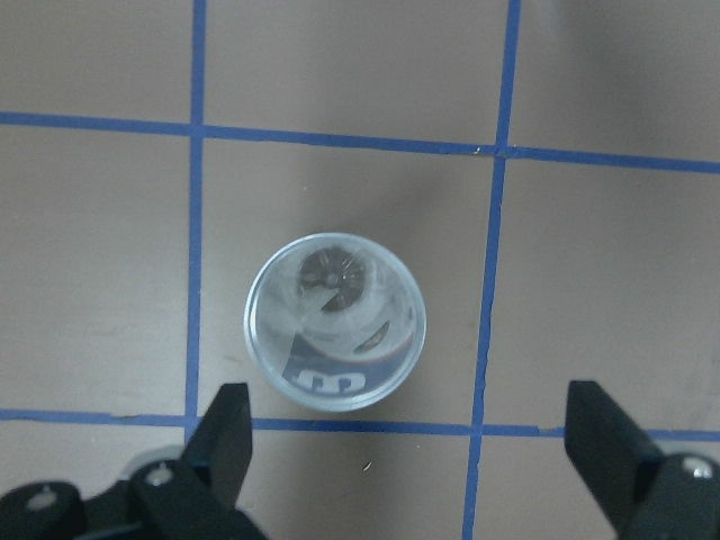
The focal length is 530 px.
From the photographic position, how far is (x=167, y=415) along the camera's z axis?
42.9 centimetres

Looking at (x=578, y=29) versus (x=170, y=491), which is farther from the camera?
(x=578, y=29)

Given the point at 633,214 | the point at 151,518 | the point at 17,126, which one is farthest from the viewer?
the point at 633,214

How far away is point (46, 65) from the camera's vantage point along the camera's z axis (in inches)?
15.66

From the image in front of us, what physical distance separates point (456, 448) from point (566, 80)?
1.044ft

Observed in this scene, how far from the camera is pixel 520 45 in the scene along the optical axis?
0.421 meters

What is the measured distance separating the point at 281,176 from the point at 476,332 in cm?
20.4

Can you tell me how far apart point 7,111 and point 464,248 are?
14.56 inches

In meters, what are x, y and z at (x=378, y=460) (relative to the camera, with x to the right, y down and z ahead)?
(0.008, 0.162, 0.444)

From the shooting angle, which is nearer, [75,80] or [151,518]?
[151,518]

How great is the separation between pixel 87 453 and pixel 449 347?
1.014 ft

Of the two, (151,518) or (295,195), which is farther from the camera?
(295,195)

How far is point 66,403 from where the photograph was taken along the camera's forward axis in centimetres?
42.2

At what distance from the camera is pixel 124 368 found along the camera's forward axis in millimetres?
423

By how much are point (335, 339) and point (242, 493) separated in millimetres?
152

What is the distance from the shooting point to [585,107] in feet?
1.409

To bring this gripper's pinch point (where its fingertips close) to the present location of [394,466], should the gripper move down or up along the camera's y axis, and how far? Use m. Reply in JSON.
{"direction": "down", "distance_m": 0.129}

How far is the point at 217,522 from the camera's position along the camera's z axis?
8.0 cm

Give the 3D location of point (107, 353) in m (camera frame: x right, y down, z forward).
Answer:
(-0.209, 0.068, 0.421)

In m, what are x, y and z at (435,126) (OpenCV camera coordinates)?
(0.054, -0.114, 0.422)

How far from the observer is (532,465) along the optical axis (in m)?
0.454

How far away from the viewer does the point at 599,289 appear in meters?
0.444

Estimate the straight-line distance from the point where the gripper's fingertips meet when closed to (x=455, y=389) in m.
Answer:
0.297

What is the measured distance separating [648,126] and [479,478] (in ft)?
1.077

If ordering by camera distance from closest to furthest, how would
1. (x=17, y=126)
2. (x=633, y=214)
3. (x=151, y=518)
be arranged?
1. (x=151, y=518)
2. (x=17, y=126)
3. (x=633, y=214)

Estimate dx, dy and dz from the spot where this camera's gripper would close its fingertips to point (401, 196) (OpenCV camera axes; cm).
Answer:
(1.4, -9.7, 26.6)

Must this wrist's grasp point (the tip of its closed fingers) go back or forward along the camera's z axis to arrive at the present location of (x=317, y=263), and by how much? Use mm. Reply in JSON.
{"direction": "forward", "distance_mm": 266}
